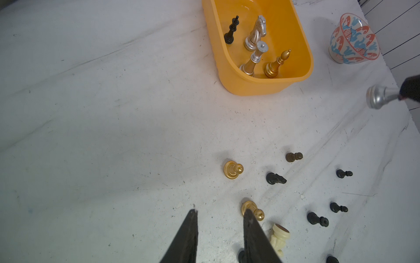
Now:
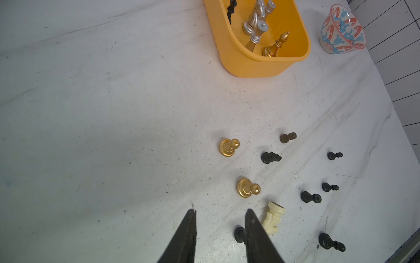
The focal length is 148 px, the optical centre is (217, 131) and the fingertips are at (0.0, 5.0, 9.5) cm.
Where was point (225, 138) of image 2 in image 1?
[229, 159]
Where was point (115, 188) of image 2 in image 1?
[124, 212]
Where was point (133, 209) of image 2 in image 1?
[141, 233]
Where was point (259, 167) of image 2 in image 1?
[264, 188]
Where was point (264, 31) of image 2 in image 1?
[263, 52]
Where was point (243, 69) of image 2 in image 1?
[244, 90]
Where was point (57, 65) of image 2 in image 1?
[72, 96]
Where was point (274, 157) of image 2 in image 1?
[279, 180]
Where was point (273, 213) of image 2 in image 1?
[278, 237]
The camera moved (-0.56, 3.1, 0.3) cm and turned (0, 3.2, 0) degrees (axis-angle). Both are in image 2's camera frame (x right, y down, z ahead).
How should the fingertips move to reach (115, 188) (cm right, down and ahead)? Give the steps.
Match in image 1: (124, 212)
Lens distortion: small
Corrected for the turn = (124, 212) rotated by (0, -3.2, 0) degrees = (112, 215)
Shift in y = 215 − 188 = 27 px
Pixels from centre = 215 − 131 = 84 px
Depth = (focal length × move down − pixels from centre × move ahead) / shift = (148 × 3.1 − 84 × 0.3) / 27 = (458.8 − 25.2) / 27 = 433.6 / 27 = 16.1 cm
Right of the camera ≈ -11.1 cm
Down from the camera ≈ 5.7 cm
Offset = (right, down, depth) − fingertips = (-11.1, 5.7, 16.1) − (0.0, 5.0, 9.5) = (-11.1, 0.7, 6.6) cm
Would the fingertips close on that exact spot? no
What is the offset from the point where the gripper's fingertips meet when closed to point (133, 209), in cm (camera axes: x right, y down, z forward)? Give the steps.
Match in image 1: (141, 233)
Lens distortion: small
Corrected for the turn = (141, 233) rotated by (0, -3.2, 0) degrees = (130, 236)
Shift in y = 236 − 209 = 27 px
Pixels from centre = 236 − 131 = 105 px
Depth = (focal length × move down − pixels from centre × move ahead) / shift = (148 × 3.1 − 105 × 0.3) / 27 = (458.8 − 31.5) / 27 = 427.3 / 27 = 15.8 cm
Right of the camera ≈ -8.9 cm
Down from the camera ≈ 7.8 cm
Offset = (right, down, depth) − fingertips = (-8.9, 7.8, 15.8) − (0.0, 5.0, 9.5) = (-8.9, 2.8, 6.3) cm
Would the fingertips close on that exact spot? no
